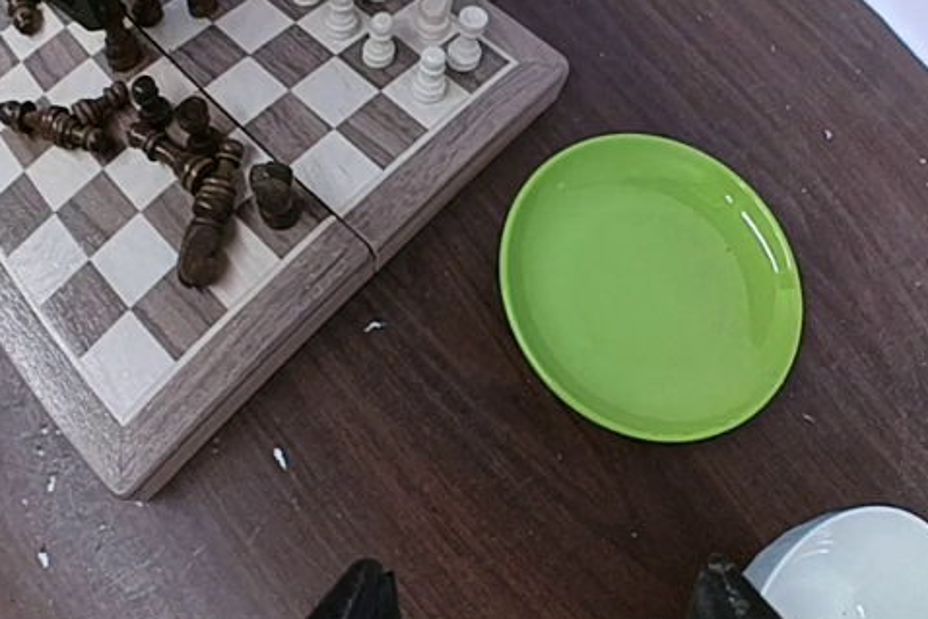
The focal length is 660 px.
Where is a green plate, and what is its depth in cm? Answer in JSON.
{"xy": [653, 290], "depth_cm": 30.5}
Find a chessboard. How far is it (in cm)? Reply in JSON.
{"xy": [59, 237], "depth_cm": 22.9}
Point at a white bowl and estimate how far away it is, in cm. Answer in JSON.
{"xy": [864, 581], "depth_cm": 22.9}
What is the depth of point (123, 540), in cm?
21.0
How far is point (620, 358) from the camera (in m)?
0.286
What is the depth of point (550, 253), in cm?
30.0
